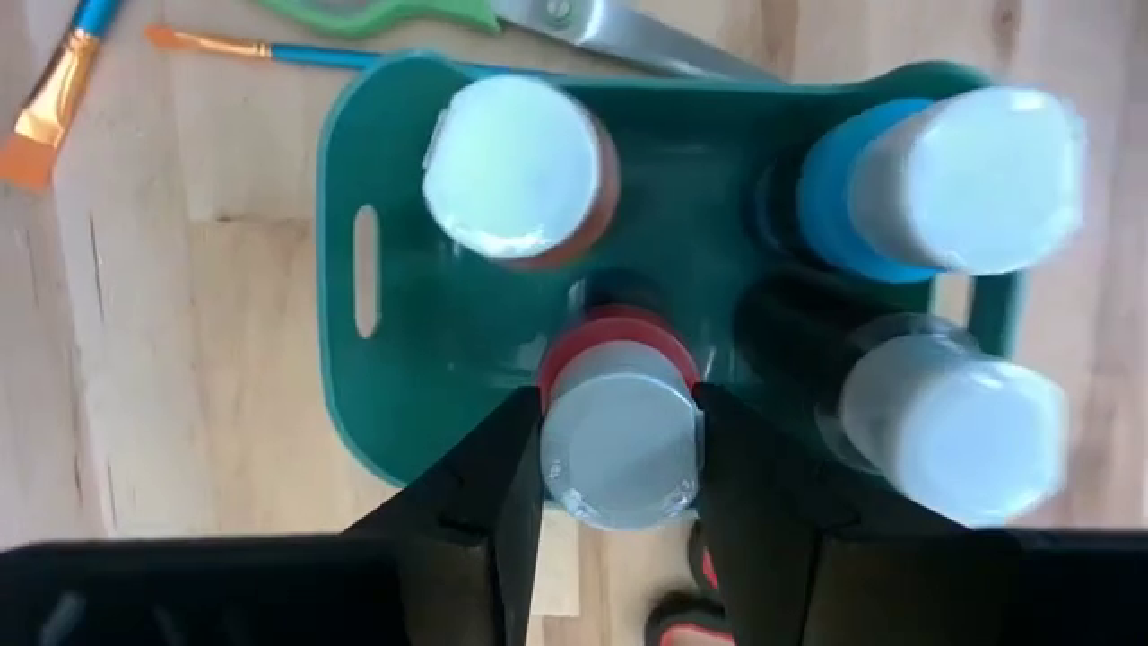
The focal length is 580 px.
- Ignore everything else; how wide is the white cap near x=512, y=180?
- Approximately 2.6 centimeters.
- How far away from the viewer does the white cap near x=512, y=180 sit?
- 8.7 centimeters or so.
